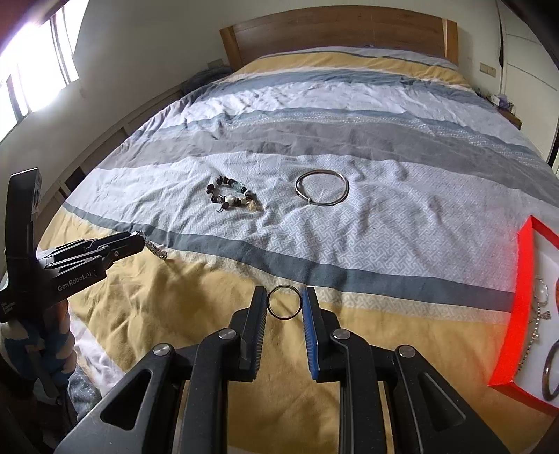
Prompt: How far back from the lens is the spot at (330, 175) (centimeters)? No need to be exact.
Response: 28

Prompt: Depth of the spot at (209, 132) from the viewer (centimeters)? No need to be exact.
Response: 48

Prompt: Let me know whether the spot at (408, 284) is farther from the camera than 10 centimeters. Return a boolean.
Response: True

